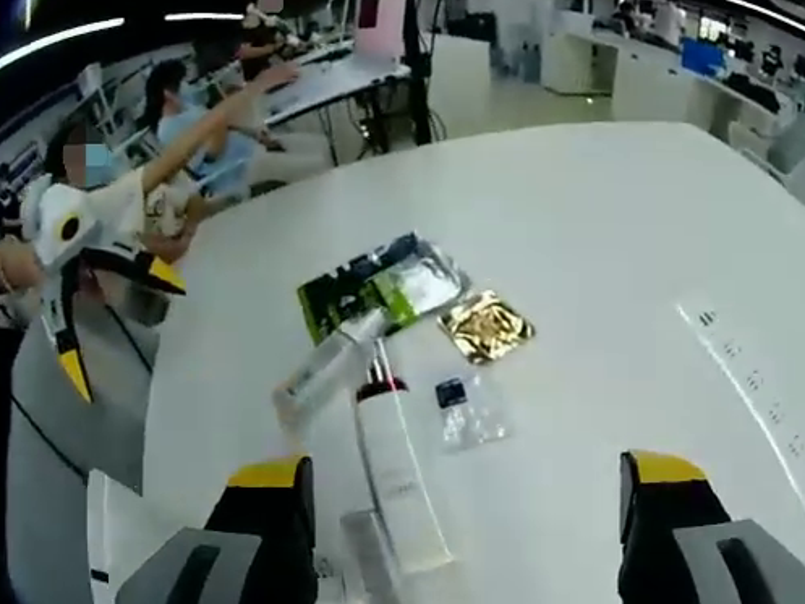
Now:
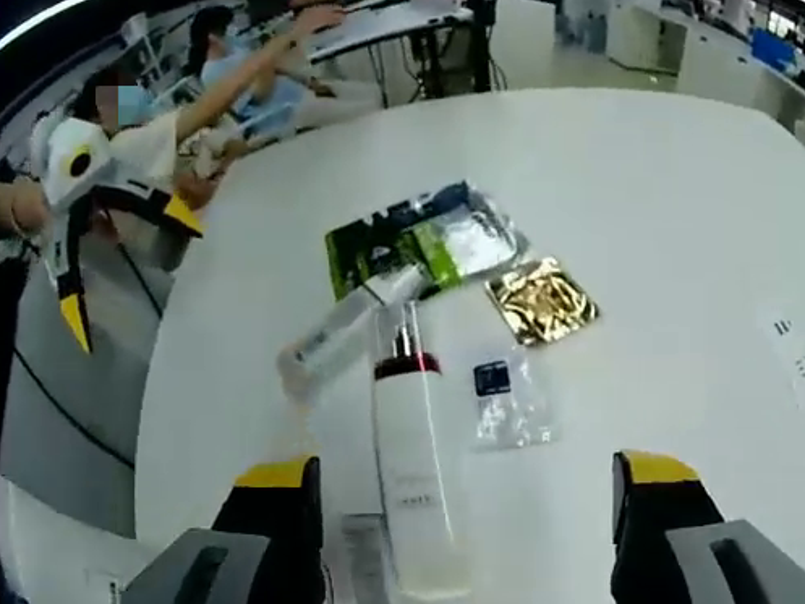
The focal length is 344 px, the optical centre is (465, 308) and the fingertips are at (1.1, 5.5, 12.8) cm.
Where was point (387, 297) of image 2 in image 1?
[358, 336]
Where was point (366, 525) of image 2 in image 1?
[364, 518]
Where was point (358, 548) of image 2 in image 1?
[360, 536]
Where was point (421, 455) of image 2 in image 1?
[403, 453]
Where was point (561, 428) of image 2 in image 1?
[513, 425]
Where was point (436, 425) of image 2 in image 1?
[410, 433]
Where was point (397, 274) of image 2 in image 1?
[364, 317]
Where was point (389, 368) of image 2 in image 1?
[368, 391]
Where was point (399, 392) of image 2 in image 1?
[378, 408]
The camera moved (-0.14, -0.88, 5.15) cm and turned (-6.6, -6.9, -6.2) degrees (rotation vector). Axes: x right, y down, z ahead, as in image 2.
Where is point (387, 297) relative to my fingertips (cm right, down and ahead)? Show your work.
Match in image 1: (358, 336)
Lens distortion: too large to triangulate
Depth by eye: about 22.2 cm
Right of the camera = (x - centre x) * depth / focal length = (387 - 465) * 22.2 / 344 = -5.0 cm
Down from the camera = (y - centre y) * depth / focal length = (297 - 308) * 22.2 / 344 = -0.7 cm
Offset = (right, down, depth) - fingertips = (-5.0, -0.7, 22.2) - (1.1, 5.5, 12.8) = (-6.1, -6.2, 9.4) cm
Between the fingers? no
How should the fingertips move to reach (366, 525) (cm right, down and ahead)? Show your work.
Match in image 1: (364, 518)
Lens distortion: large, but it mostly cancels out here
Without the rotation = (364, 518) rotated by (6.6, 6.9, 6.2) degrees = (394, 453)
Parallax in y = 453 - 525 = -72 px
Pixels from centre = 453 - 308 = 145 px
Depth = (focal length * move down - pixels from centre * move ahead) / parallax = (344 * (-0.88) - 145 * 5.15) / (-72) = (-302.72 - 746.75) / (-72) = -1049.47 / (-72) = 14.6 cm
Right of the camera: about -5.1 cm
Down from the camera: about 11.2 cm
Offset = (right, down, depth) - fingertips = (-5.1, 11.2, 14.6) - (1.1, 5.5, 12.8) = (-6.2, 5.7, 1.8) cm
Between the fingers? no
